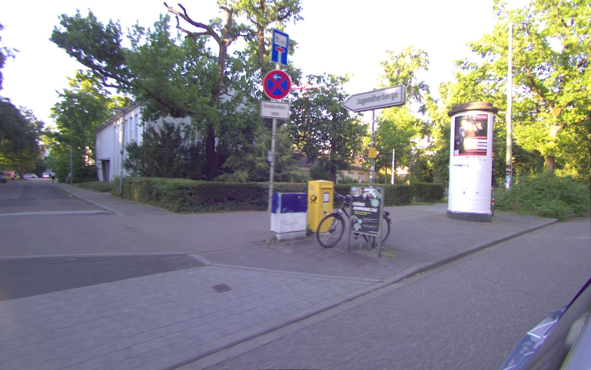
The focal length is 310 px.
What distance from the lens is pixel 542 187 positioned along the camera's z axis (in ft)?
55.1

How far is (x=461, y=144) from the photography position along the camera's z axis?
37.1 ft

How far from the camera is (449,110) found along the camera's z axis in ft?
38.8

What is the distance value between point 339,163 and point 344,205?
1959 cm

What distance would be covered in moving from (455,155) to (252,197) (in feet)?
25.8

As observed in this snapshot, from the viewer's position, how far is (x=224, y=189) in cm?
1107

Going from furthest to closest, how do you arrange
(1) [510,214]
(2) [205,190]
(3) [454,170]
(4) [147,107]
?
(4) [147,107], (1) [510,214], (3) [454,170], (2) [205,190]

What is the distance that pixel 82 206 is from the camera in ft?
43.3

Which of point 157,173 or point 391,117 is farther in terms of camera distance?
point 391,117

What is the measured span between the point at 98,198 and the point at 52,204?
295cm

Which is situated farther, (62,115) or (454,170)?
(62,115)

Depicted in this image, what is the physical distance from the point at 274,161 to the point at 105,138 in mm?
27463

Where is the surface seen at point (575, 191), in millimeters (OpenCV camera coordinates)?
(14185, 503, 15247)

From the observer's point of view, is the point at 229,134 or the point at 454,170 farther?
the point at 229,134

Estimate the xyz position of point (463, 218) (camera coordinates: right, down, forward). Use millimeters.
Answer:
(6292, 1306, 11171)

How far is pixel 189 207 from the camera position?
1068cm

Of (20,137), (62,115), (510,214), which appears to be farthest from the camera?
(62,115)

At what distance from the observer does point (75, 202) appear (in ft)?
49.2

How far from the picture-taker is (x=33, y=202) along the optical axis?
1416 cm

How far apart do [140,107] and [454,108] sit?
1505cm

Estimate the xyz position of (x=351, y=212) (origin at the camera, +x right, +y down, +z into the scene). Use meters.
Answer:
(1.20, 0.60, 6.14)

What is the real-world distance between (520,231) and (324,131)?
62.6ft

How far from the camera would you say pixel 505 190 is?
17.2 m
